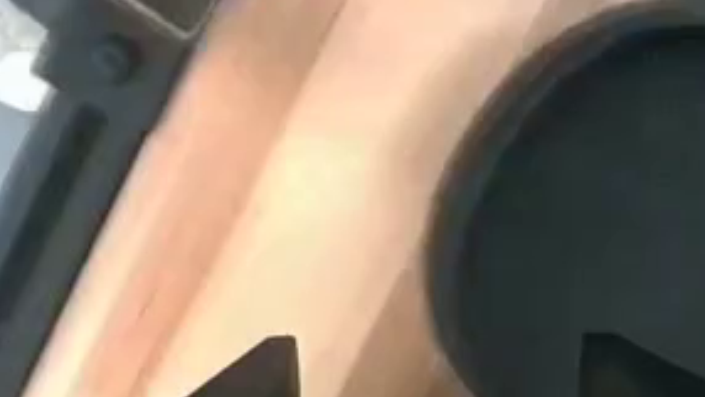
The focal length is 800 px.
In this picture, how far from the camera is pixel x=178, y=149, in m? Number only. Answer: 0.154
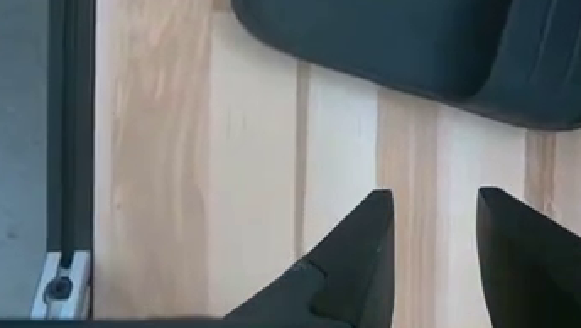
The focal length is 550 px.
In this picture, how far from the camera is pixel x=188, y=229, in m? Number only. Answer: 0.297
